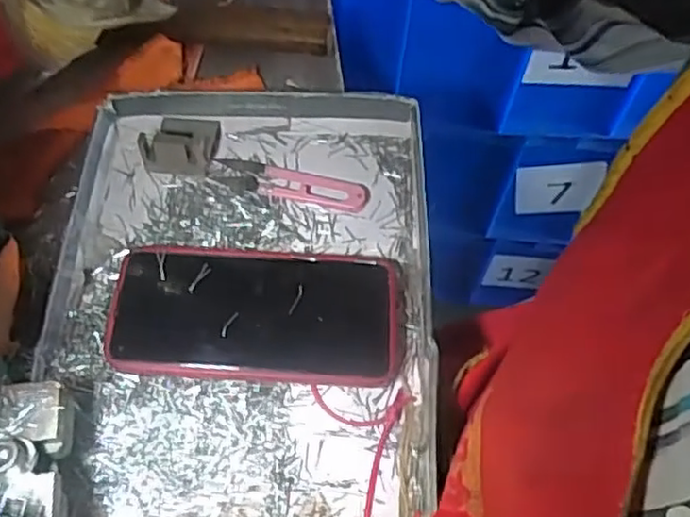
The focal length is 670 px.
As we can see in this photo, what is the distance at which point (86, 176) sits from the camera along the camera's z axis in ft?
1.345

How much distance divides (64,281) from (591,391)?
0.286 m

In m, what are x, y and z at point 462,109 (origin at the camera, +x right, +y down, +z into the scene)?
(0.115, -0.147, 0.676)

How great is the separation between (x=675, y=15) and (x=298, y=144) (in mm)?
251

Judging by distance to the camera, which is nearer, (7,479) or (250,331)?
(7,479)

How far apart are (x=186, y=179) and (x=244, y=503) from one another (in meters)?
0.209

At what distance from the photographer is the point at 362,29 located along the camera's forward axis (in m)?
0.586

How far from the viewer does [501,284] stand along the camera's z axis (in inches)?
43.09

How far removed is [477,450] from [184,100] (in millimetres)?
291

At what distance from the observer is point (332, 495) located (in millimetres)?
350

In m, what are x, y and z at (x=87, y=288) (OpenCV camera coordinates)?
(-0.155, 0.018, 0.398)

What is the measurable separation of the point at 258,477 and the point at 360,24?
1.296 ft

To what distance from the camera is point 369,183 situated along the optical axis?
447 millimetres

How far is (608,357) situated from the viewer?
229 millimetres

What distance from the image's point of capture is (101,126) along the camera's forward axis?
42.9 centimetres

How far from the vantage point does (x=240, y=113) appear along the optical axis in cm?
45.6

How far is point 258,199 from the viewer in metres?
0.435

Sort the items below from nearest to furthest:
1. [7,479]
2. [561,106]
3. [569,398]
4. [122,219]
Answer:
[569,398]
[7,479]
[122,219]
[561,106]

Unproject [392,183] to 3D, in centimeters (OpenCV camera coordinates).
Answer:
(3.1, -5.0, 44.8)

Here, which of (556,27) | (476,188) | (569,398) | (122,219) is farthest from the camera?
(476,188)

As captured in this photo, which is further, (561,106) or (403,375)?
(561,106)

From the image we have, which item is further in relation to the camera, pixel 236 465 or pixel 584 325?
pixel 236 465
